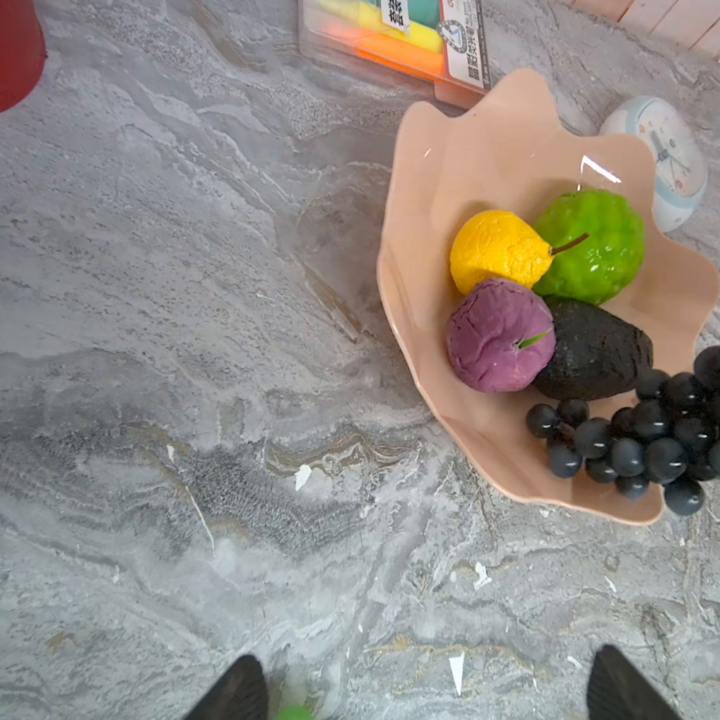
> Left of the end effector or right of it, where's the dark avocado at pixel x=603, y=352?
right
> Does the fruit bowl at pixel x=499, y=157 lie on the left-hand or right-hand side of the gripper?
right
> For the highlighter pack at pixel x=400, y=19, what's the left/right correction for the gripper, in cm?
left 1.3 centimeters
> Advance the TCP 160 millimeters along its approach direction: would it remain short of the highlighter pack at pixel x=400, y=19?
yes
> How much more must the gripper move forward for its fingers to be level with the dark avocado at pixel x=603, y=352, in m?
0.199 meters
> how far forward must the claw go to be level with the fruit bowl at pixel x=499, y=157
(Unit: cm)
27.6 centimeters
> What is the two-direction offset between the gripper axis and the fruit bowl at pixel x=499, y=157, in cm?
right 5.0 centimeters and up 8.3 centimeters
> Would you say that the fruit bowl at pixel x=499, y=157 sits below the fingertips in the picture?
no
